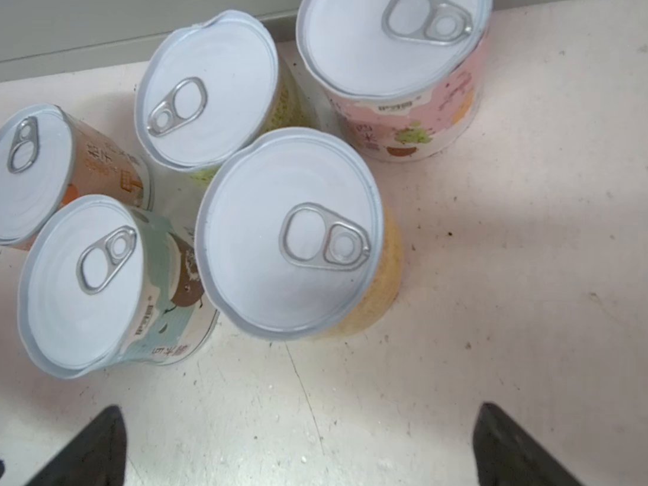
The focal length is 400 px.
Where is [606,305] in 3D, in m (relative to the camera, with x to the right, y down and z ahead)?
(0.109, 0.022, 0.168)

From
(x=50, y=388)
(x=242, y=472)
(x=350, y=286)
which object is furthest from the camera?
(x=50, y=388)

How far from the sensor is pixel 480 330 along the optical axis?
0.588 ft

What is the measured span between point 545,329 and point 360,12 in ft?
0.46

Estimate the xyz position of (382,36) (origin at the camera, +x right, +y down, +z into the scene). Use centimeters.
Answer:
(2.2, -7.5, 15.0)

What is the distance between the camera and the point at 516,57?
0.19 metres

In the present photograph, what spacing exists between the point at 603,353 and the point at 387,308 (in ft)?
0.27

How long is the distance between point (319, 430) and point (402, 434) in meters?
0.04

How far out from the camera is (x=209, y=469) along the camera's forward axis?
0.20 m

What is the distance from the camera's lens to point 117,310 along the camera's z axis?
0.538 feet

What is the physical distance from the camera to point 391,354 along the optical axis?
188 mm

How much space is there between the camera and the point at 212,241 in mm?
157

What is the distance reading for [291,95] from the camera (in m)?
0.17

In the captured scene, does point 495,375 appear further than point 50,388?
No

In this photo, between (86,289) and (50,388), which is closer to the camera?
(86,289)

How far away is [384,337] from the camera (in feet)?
0.62

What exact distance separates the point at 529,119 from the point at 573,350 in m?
0.09

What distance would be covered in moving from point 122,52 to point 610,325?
0.31 meters

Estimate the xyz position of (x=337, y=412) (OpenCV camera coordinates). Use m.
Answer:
(0.005, 0.071, 0.191)

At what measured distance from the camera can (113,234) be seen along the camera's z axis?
0.17 meters

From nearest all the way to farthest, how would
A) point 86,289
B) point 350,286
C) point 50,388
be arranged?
point 350,286 < point 86,289 < point 50,388

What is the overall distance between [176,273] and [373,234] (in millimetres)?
96

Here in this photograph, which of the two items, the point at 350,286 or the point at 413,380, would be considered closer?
the point at 350,286
